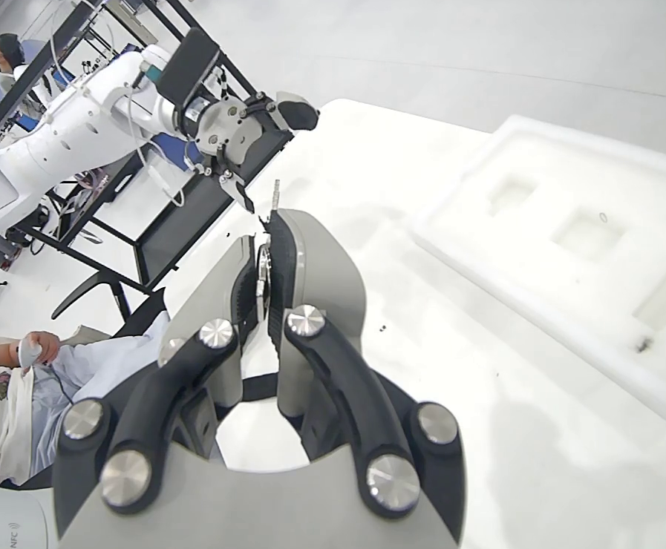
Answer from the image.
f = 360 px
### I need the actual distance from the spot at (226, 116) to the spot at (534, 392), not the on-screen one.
43.7 cm.

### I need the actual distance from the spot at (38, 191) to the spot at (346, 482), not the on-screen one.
60.1 cm.

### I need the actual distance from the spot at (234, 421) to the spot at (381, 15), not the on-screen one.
229.5 cm.

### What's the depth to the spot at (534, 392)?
38.4 cm.

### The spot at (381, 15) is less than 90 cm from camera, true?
No.

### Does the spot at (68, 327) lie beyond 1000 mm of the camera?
Yes.

